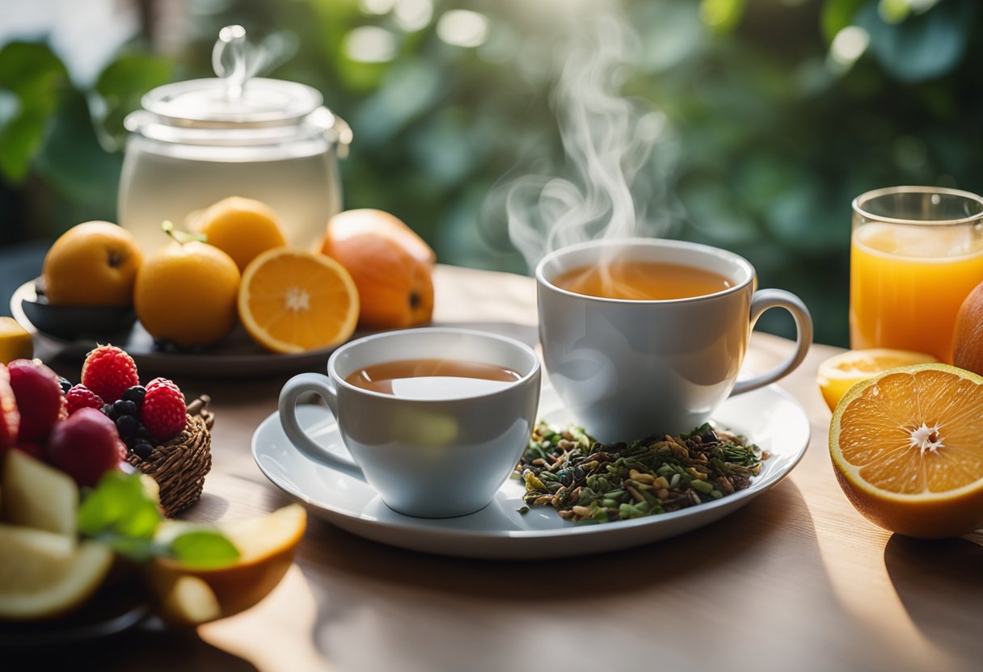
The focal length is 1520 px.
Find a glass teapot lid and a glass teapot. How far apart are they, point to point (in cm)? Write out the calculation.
Glass teapot lid: pixel (233, 92), depth ≈ 93.9 cm
Glass teapot: pixel (231, 149), depth ≈ 93.3 cm
Difference in the image plane ≈ 3.6 cm
Depth difference = 93.9 - 93.3 = 0.6 cm
Total distance = sqrt(difference in the image plane^2 + depth difference^2) = sqrt(3.6^2 + 0.6^2) = 3.6 cm
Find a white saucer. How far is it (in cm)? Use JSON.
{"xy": [504, 514], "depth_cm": 69.4}
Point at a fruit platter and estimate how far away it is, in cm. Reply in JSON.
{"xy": [228, 291], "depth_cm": 86.2}
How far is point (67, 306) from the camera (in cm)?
86.2
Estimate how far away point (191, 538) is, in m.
0.588
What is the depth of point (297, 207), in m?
0.952
